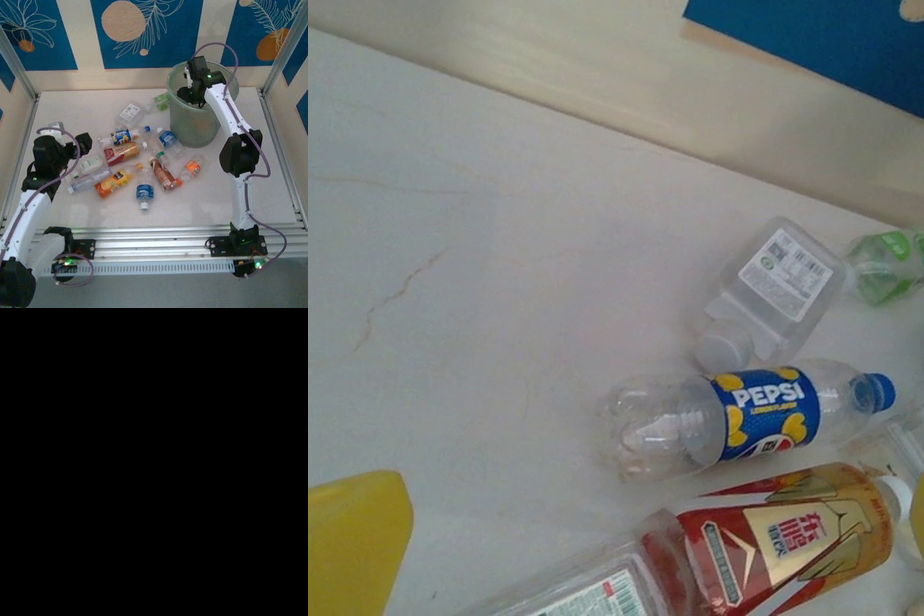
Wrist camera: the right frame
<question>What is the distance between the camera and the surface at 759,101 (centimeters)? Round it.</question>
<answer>50 cm</answer>
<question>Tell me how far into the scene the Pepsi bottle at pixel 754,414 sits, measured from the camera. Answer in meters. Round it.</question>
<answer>0.30 m</answer>
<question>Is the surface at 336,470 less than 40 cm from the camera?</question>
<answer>yes</answer>
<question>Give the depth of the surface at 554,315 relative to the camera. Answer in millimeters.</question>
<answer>373 mm</answer>
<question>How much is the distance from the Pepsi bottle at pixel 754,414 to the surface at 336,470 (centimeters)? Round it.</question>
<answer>23 cm</answer>
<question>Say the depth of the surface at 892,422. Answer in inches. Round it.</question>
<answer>13 in</answer>
